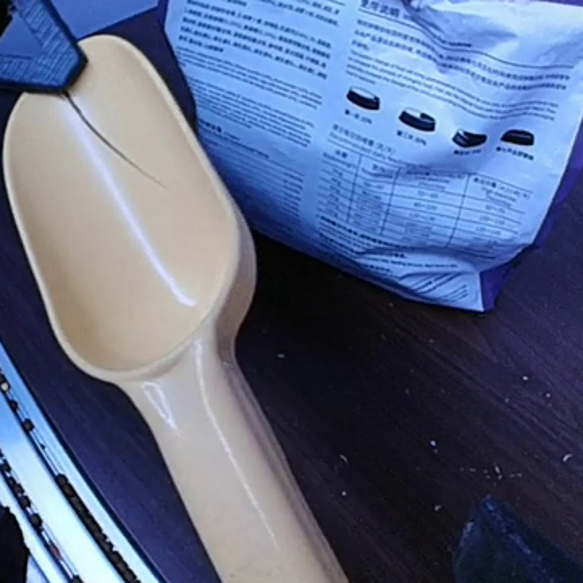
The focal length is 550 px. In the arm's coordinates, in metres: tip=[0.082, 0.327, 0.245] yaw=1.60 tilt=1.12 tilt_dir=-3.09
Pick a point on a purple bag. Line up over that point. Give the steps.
Purple bag: at (398, 46)
Going straight down, the gripper lands at: (245, 553)
Error right in the picture ≈ 0.077 m
Error up in the picture ≈ 0.209 m
Picture right, in the arm's axes = (cos(yaw), sin(yaw)) = (cos(1.60), sin(1.60)) = (-0.029, 1.000)
Picture up, in the arm's axes = (-sin(yaw), cos(yaw)) = (-1.000, -0.029)
Move = error right · picture right + error up · picture up = 0.077 · (-0.029, 1.000) + 0.209 · (-1.000, -0.029) = (-0.211, 0.071) m
Target = tip + move = (0.082, 0.327) + (-0.211, 0.071) = (-0.129, 0.398) m
Length of the move = √((-0.211)² + 0.071²) = 0.223 m
Lined up to begin with (within 0.02 m)? 0.223 ≥ 0.02, so no
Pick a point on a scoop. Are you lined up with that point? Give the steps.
Scoop: at (133, 228)
Going straight down, the gripper lands at: (245, 553)
Error right in the picture ≈ -0.031 m
Error up in the picture ≈ 0.093 m
Picture right, in the arm's axes = (cos(yaw), sin(yaw)) = (cos(1.60), sin(1.60)) = (-0.029, 1.000)
Picture up, in the arm's axes = (-sin(yaw), cos(yaw)) = (-1.000, -0.029)
Move = error right · picture right + error up · picture up = -0.031 · (-0.029, 1.000) + 0.093 · (-1.000, -0.029) = (-0.092, -0.034) m
Target = tip + move = (0.082, 0.327) + (-0.092, -0.034) = (-0.010, 0.293) m
Length of the move = √((-0.092)² + (-0.034)²) = 0.098 m
Lined up (within 0.02 m)? 0.098 ≥ 0.02, so no
